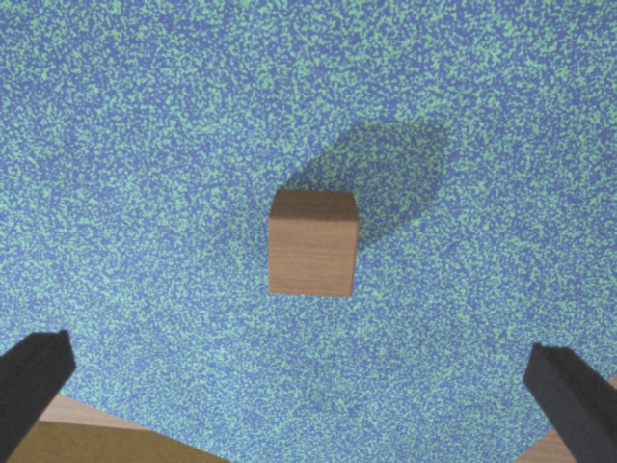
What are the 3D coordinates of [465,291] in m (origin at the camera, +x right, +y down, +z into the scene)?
(0.085, 0.033, 0.220)

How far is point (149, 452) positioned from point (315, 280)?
5.546ft

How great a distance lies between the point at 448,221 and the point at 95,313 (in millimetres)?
202

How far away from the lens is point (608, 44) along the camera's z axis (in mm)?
169

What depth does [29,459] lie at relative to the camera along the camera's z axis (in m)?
1.561

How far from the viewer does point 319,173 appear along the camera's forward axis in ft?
0.640

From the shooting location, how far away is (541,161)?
19.0cm

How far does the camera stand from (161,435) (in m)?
1.489

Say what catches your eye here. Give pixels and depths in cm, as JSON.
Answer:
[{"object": "block", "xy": [312, 243], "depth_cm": 16.9}]

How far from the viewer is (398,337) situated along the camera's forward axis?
23.4 centimetres

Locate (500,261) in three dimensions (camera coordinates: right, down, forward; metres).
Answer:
(0.101, 0.016, 0.212)

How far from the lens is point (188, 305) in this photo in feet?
0.749

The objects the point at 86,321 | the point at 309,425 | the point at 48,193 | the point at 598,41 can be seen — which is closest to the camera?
the point at 598,41

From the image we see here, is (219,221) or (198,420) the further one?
(198,420)

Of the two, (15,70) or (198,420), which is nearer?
(15,70)

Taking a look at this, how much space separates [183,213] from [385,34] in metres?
0.126

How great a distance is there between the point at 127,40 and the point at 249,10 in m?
0.054

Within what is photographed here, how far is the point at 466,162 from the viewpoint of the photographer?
19.1 centimetres
